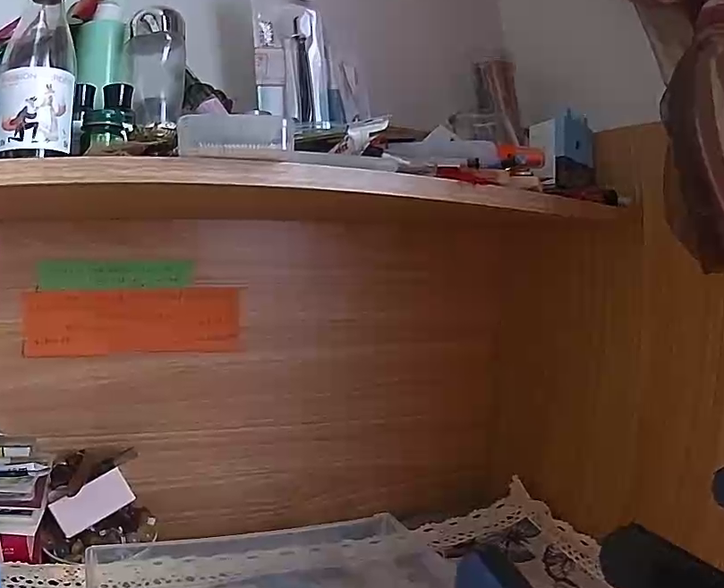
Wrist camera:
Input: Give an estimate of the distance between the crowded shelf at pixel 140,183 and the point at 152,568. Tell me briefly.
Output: Straight line: 32.4 cm.
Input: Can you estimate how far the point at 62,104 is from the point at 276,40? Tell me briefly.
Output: roughly 25.7 cm
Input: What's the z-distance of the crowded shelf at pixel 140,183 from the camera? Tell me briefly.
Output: 28.4 cm, roughly.
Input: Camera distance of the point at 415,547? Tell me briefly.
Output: 53.1 cm.
